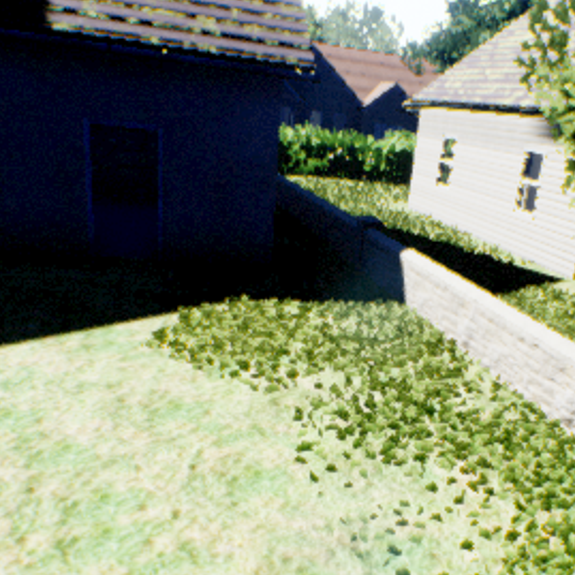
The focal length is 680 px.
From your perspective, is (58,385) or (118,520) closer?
(118,520)

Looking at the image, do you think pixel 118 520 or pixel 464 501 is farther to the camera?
pixel 464 501

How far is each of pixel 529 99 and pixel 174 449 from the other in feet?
47.4

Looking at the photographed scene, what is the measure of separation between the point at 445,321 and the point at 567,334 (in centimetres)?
217

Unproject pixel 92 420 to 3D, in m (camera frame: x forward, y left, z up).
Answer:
(6.43, 1.76, -1.27)

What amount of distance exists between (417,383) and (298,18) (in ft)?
26.2

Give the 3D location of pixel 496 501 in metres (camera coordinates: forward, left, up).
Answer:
(5.38, -1.77, -1.81)

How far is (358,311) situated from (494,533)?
592 cm

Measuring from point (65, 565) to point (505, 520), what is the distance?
3256 mm

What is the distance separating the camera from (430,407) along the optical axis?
278 inches

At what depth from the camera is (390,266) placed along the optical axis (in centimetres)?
1215

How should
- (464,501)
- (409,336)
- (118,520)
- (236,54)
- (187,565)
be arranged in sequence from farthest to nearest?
1. (236,54)
2. (409,336)
3. (464,501)
4. (118,520)
5. (187,565)

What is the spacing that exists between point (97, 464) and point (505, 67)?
18582mm

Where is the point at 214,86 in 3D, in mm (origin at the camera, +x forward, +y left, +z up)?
(12543, 1115, 3216)

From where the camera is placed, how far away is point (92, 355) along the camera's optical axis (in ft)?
26.4

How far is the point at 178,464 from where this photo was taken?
569 centimetres

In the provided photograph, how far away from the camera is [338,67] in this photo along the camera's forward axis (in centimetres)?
6169

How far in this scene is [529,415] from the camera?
23.7ft

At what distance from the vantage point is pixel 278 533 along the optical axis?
4779 mm

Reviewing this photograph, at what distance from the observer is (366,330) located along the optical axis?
989 centimetres

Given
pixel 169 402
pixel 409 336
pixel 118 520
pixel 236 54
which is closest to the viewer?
pixel 118 520

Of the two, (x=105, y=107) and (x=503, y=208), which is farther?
(x=503, y=208)

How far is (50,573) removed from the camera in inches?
167
